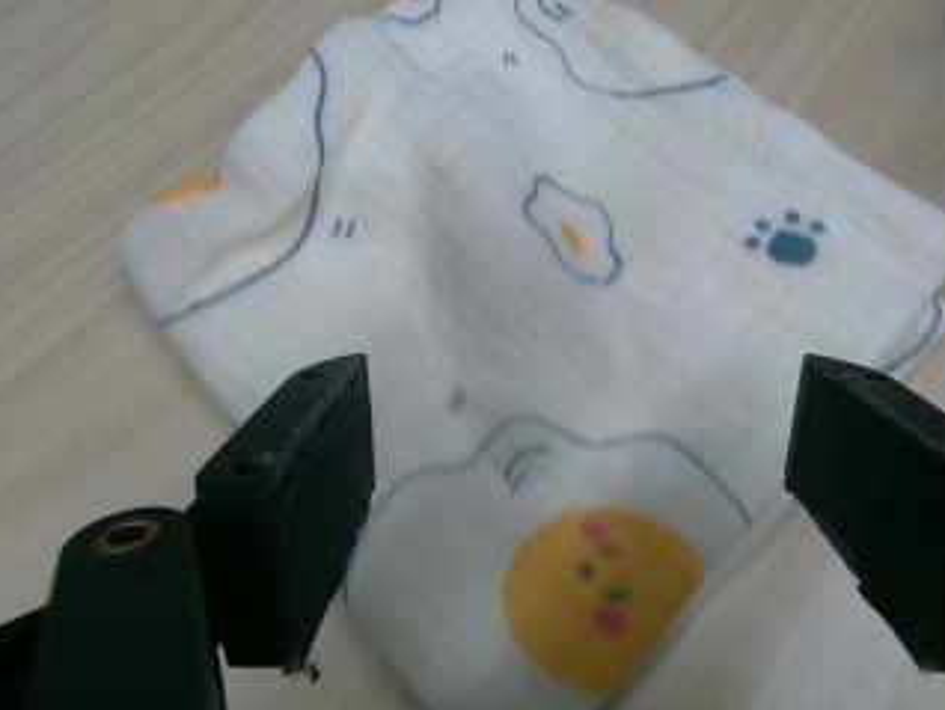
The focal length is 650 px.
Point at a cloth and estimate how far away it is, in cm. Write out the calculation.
Pixel: (589, 230)
Opposite edges: (277, 93), (759, 521)
Size in the image = sqrt((759 - 277)^2 + (521 - 93)^2) = 645 px
Real size ≈ 15.9 cm
Distance from the camera = focal length * real size / size in the image = 650 * 15.9 / 645 = 16.0 cm
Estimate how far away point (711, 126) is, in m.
0.168
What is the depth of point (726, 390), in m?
0.142
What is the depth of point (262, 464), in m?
0.068
